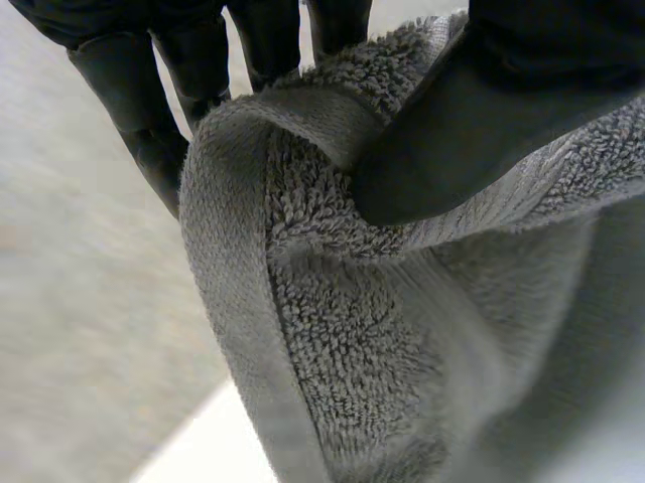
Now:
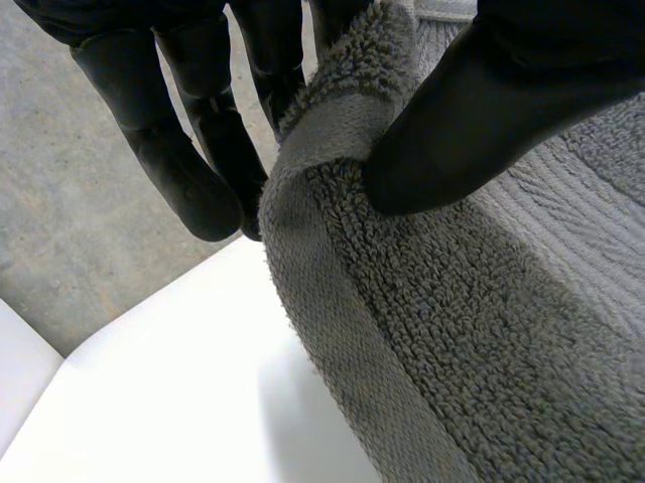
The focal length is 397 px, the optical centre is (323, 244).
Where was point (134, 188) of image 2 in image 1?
[76, 413]
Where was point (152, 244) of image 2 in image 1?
[97, 458]
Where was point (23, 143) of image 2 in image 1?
out of view
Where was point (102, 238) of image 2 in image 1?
[47, 468]
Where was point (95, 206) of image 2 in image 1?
[39, 440]
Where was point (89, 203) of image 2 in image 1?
[33, 439]
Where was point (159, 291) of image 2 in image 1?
out of view
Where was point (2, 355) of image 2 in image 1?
out of view
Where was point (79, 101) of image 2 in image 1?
[21, 354]
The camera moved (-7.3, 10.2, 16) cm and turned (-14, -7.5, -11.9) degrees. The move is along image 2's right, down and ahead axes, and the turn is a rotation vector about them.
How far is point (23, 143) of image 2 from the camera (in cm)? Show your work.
Same point in image 1: out of view, so can't triangulate
Estimated depth: about 47.3 cm
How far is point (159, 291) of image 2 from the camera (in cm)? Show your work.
Same point in image 1: out of view, so can't triangulate
Estimated depth: about 55.3 cm
